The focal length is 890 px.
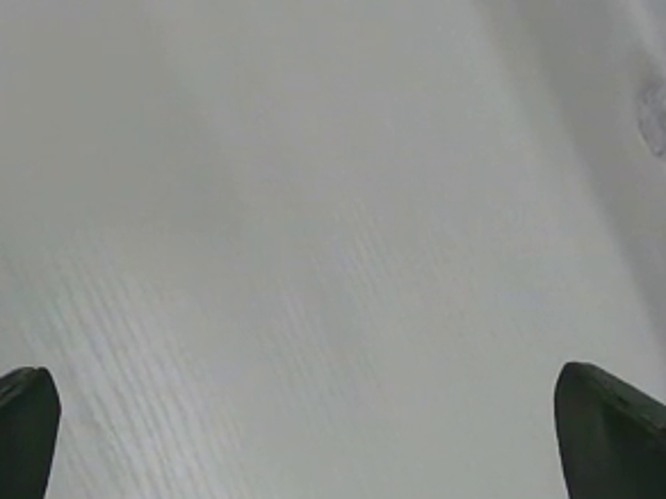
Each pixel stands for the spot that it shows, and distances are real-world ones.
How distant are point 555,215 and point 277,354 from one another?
0.182 metres

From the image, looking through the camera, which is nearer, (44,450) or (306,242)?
(44,450)

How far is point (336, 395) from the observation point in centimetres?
35.9

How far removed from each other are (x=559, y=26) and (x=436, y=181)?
0.449ft

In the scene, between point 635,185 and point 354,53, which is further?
point 635,185

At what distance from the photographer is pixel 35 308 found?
296 millimetres

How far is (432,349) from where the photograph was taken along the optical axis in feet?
1.288

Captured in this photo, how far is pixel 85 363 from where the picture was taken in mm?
302

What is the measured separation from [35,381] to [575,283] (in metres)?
0.358

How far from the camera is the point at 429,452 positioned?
381mm

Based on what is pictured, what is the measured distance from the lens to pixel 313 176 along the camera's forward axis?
37.3cm

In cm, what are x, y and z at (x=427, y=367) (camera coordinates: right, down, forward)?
(4.1, 5.2, 38.9)

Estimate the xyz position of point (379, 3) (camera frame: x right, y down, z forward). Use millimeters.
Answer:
(21, -113, 413)

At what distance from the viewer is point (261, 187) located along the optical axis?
0.357 metres

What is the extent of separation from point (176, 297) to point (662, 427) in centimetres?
23.8

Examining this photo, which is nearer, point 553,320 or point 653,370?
point 553,320

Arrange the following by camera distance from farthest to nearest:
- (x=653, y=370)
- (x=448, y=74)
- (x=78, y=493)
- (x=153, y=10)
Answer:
(x=653, y=370)
(x=448, y=74)
(x=153, y=10)
(x=78, y=493)

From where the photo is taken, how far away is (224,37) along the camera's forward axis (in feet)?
1.183

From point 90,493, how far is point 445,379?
0.166 metres

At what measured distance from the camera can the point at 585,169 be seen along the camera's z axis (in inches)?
18.73

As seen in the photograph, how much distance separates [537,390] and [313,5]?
0.674ft

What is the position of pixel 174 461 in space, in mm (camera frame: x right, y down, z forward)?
(-57, 76, 314)

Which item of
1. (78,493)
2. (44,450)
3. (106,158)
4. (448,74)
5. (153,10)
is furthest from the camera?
(448,74)
